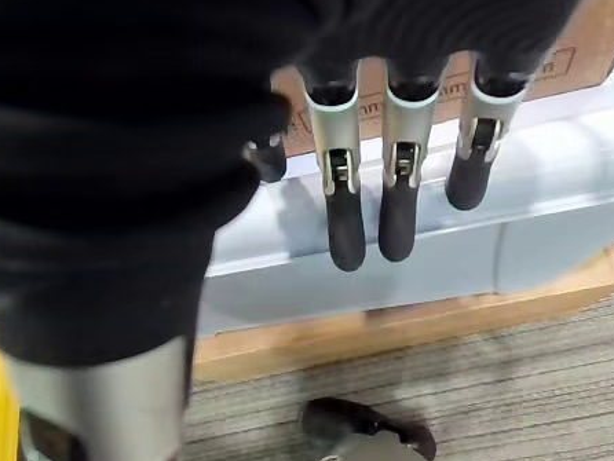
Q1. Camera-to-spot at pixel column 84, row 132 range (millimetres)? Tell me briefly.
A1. Its depth is about 52 mm.

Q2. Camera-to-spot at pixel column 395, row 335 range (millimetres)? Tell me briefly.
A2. Its depth is about 505 mm.

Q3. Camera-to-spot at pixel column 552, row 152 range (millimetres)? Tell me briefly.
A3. Its depth is about 149 mm.

